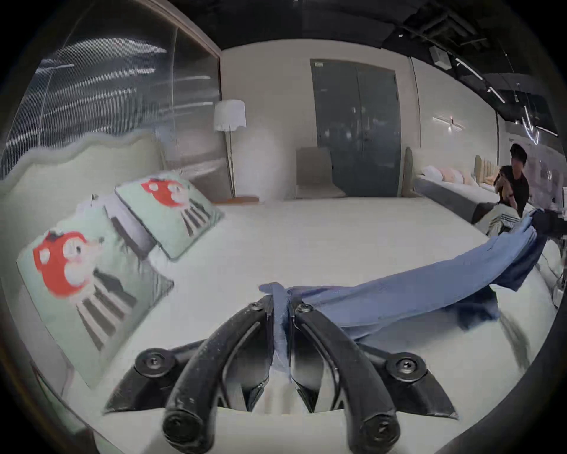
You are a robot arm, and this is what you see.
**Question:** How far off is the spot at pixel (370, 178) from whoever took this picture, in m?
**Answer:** 2.458 metres

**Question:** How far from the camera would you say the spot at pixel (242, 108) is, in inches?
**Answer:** 59.5 inches

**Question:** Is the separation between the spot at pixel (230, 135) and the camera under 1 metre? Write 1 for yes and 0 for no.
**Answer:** 0

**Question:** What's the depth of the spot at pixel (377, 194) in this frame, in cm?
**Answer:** 256.8 centimetres

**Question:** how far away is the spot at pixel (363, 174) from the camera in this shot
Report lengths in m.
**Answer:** 2.434 metres

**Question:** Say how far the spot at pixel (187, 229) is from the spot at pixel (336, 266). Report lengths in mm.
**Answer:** 575 millimetres

